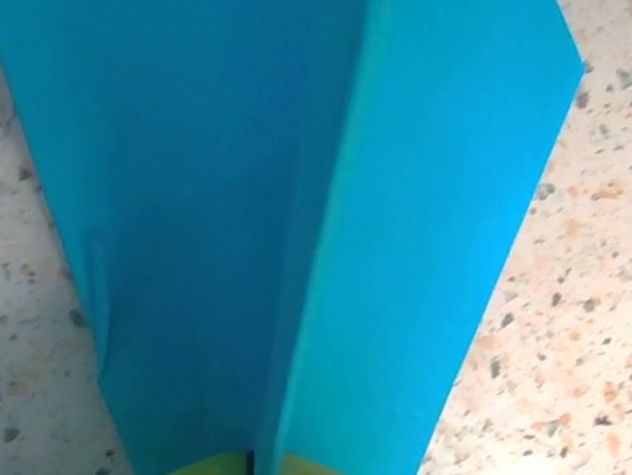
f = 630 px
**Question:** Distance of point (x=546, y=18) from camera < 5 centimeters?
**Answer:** no

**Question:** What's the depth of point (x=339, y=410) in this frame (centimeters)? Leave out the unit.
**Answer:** 10.0

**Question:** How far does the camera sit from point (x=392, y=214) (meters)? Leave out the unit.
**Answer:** 0.105

